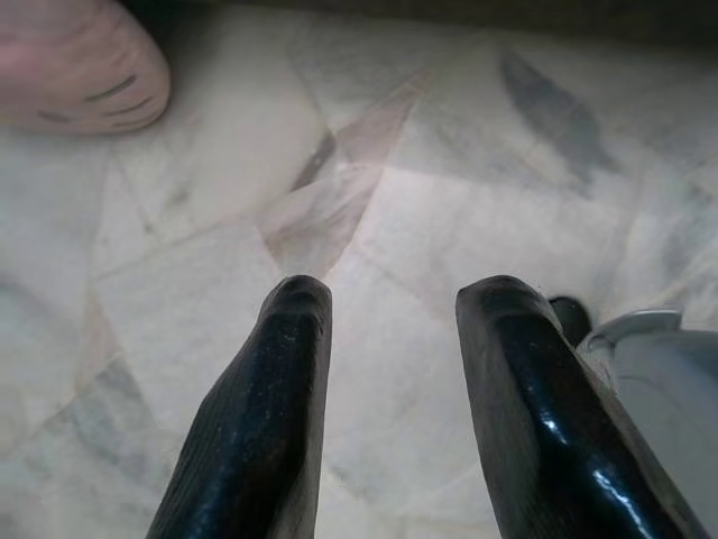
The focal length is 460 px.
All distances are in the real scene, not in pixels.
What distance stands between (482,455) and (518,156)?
0.600m

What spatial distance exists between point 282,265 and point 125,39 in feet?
1.123

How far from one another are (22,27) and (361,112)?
403 mm

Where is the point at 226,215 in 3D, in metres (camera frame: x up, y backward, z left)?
(0.081, -0.695, 0.211)

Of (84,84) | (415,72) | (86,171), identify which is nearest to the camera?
(84,84)

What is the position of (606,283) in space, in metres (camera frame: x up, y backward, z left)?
(-0.020, -0.594, -0.318)

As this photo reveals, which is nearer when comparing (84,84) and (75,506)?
(84,84)

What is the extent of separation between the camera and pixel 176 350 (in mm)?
696

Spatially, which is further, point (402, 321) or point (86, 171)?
point (86, 171)

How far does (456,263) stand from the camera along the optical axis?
627 millimetres

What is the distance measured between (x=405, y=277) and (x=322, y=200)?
167 mm

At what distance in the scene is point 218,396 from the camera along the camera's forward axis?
62 mm

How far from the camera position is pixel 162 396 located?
698 mm

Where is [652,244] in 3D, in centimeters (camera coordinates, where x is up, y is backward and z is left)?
(3.1, -58.9, -37.5)

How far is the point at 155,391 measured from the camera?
701mm

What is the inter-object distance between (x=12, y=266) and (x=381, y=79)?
713 millimetres

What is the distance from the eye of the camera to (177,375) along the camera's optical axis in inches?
27.33

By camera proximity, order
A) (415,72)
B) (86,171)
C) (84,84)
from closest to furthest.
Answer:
(84,84)
(415,72)
(86,171)

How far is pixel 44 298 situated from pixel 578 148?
2.870ft

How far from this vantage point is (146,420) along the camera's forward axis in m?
0.703

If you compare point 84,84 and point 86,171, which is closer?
point 84,84

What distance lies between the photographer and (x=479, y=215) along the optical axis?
0.626 m

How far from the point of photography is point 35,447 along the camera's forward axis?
0.753m
